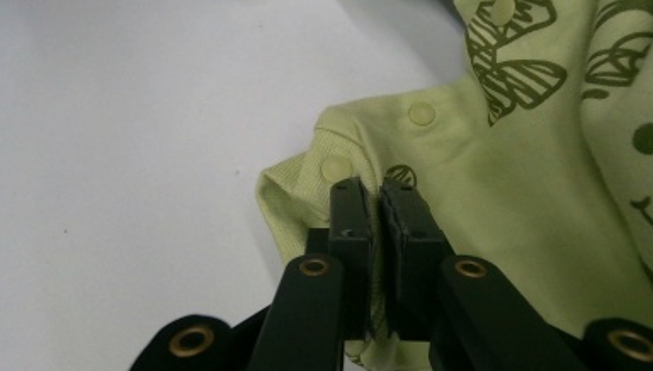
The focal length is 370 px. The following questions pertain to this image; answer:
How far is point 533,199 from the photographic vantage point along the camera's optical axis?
0.325 ft

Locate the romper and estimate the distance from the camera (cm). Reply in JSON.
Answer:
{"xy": [551, 172], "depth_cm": 9.8}

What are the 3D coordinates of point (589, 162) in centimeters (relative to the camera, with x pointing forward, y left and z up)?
(9.5, -6.9, 0.6)

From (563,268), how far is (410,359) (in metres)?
0.045

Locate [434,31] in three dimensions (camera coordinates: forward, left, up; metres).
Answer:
(0.157, -0.046, 0.066)

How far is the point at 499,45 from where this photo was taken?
0.382ft

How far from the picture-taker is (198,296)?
0.132 m

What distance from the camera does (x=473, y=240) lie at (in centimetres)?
10.1

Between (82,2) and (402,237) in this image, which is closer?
(402,237)

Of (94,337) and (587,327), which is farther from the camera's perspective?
(94,337)

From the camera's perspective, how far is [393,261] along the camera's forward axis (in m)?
0.077

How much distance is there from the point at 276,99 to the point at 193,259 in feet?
0.236

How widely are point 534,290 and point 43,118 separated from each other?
20.9 centimetres

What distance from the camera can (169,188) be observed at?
0.149 m

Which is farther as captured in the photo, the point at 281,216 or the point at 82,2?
the point at 82,2

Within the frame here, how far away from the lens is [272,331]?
0.177 ft

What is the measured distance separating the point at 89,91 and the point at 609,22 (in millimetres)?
200

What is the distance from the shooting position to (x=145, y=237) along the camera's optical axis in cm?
14.3
